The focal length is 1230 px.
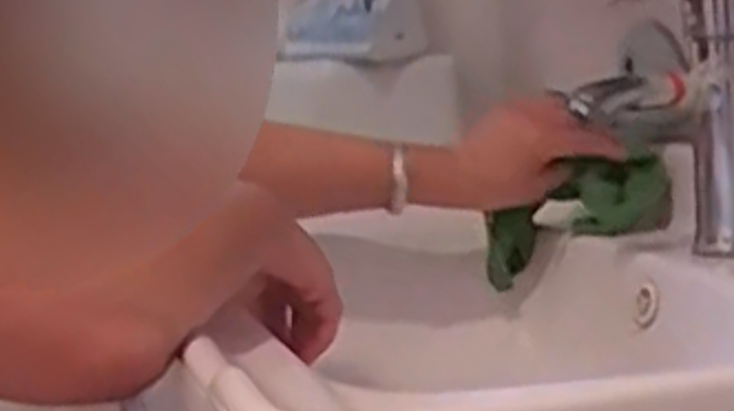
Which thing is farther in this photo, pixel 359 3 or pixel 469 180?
pixel 359 3

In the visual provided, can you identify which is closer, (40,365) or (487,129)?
(40,365)

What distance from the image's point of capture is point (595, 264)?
999mm

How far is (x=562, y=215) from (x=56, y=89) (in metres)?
0.630

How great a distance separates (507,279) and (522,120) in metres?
0.164

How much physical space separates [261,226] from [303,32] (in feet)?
2.087

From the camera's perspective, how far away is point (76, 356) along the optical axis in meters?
0.504

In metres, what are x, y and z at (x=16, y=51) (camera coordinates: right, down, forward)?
(-0.133, -0.058, 0.471)

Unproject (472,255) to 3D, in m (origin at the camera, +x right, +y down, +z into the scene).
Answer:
(0.086, 0.041, 1.010)

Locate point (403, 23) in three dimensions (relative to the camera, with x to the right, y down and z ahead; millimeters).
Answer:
(35, -177, 1203)

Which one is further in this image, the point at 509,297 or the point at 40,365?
the point at 509,297

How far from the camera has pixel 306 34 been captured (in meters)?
1.254

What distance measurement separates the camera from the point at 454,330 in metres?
1.028

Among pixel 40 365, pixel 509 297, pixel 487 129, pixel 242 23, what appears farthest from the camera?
pixel 509 297

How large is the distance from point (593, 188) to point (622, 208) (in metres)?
0.031

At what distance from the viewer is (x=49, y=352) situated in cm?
50.0

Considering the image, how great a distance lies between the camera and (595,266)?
3.278 ft

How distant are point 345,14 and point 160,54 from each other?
585mm

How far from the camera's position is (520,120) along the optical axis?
3.039 ft

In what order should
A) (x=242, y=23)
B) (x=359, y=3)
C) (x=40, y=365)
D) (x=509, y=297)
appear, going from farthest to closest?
(x=359, y=3) → (x=509, y=297) → (x=242, y=23) → (x=40, y=365)

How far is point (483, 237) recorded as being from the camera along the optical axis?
39.59 inches

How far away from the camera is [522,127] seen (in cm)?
93.0

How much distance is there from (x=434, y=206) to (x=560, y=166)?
10.2cm
